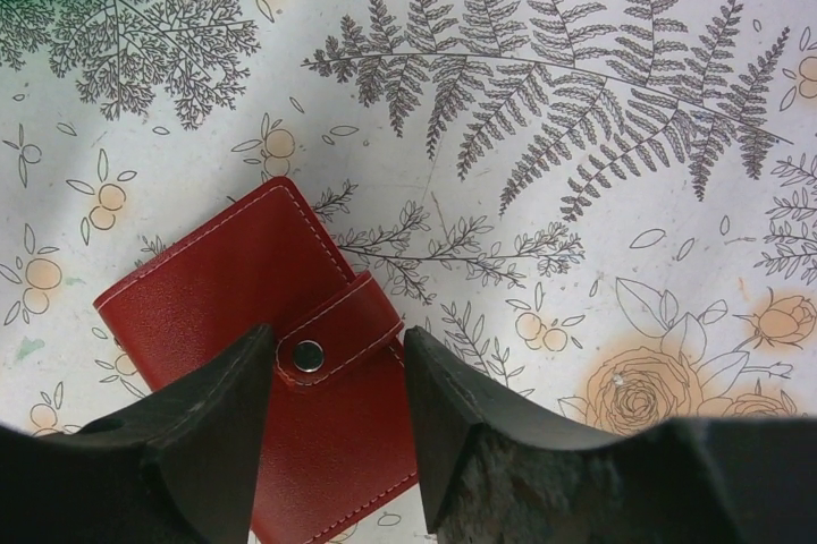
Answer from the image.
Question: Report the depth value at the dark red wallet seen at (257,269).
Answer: 5.8 in

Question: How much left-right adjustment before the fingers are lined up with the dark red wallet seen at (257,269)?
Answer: left: 1.0 in

